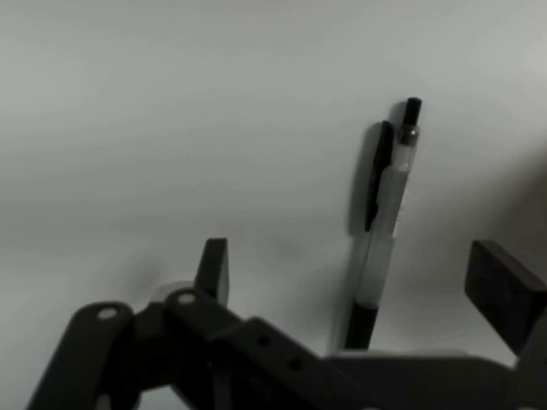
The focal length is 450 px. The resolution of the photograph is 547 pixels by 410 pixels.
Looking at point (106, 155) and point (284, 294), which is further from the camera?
point (284, 294)

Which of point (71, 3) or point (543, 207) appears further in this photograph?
point (543, 207)

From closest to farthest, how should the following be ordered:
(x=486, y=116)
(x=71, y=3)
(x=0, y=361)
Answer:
(x=71, y=3) → (x=486, y=116) → (x=0, y=361)

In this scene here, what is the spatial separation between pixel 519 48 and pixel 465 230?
0.249 ft

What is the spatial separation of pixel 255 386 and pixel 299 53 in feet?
0.396

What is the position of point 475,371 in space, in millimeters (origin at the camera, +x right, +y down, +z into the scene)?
(41, 34, 92)

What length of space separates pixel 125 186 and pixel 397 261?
12.1cm

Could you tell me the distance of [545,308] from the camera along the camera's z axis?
11.1cm

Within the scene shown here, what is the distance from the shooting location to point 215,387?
0.097 meters

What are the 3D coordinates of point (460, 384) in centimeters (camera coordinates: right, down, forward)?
(3.7, 3.5, 8.9)

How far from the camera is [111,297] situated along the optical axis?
193 millimetres

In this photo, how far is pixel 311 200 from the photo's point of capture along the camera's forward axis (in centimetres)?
18.5

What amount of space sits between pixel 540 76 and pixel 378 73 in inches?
2.55

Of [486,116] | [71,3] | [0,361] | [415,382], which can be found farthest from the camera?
[0,361]

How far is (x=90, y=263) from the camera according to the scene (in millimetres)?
187

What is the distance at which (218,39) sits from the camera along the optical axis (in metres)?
0.160

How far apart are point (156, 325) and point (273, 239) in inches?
3.35

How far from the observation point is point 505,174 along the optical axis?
18.9 cm

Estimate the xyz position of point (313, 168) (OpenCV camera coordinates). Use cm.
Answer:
(1.6, -1.5, 18.1)

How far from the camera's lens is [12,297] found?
0.189 m

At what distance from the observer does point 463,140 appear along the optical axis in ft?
0.596

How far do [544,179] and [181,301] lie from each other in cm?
16.3
